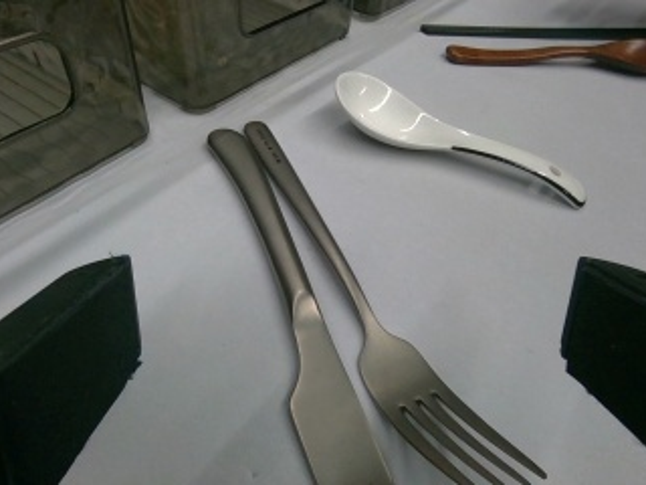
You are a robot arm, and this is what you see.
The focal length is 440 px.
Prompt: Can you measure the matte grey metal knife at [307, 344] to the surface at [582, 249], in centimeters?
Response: My estimate is 13.2 cm.

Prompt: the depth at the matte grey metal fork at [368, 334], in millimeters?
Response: About 152 mm.

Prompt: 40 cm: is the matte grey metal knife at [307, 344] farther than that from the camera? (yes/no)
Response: No

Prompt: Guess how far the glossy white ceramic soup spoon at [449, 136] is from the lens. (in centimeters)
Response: Around 22.2 cm.

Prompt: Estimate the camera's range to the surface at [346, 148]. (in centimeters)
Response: It's about 22.3 cm away.

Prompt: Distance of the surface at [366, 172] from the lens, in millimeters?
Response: Its depth is about 213 mm.

